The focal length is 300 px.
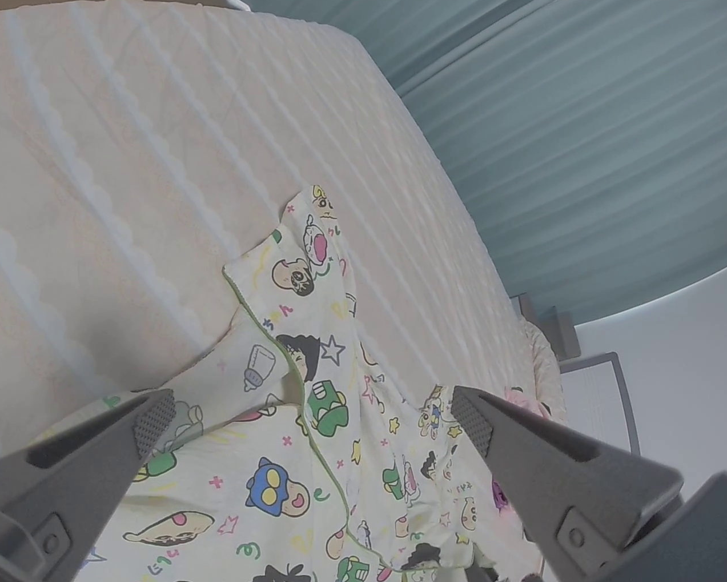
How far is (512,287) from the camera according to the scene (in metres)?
1.755

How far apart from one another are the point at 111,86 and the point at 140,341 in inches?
9.28

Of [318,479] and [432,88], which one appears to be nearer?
[318,479]

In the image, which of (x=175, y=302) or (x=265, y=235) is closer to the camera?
(x=175, y=302)

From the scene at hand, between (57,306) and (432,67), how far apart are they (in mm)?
1456

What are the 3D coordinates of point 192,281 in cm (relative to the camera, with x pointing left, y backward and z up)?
(13.4, -20.9, 0.5)

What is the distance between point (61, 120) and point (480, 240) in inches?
50.67

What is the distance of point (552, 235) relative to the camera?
1.460m

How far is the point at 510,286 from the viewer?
174.6 cm

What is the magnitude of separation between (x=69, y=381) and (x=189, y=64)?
35.1 centimetres

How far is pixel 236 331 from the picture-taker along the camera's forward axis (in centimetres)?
22.1

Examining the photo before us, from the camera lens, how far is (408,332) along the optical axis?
1.523 ft

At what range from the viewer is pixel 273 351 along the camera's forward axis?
0.756 feet

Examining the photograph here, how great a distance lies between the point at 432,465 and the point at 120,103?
0.578 meters

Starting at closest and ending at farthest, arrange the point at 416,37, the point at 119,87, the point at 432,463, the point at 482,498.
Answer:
the point at 119,87, the point at 432,463, the point at 482,498, the point at 416,37

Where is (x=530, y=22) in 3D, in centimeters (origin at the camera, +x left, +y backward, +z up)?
(-74.9, -84.5, 104.4)

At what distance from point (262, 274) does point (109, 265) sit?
0.127m

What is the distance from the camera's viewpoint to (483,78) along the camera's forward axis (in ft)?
3.490

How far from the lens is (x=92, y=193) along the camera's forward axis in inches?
5.97

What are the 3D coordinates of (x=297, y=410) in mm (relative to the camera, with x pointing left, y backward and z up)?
(53, -241, -102)

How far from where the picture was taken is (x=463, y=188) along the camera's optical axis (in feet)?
4.708

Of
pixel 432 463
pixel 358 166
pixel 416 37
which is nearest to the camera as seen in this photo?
pixel 432 463

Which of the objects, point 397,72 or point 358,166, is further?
point 397,72
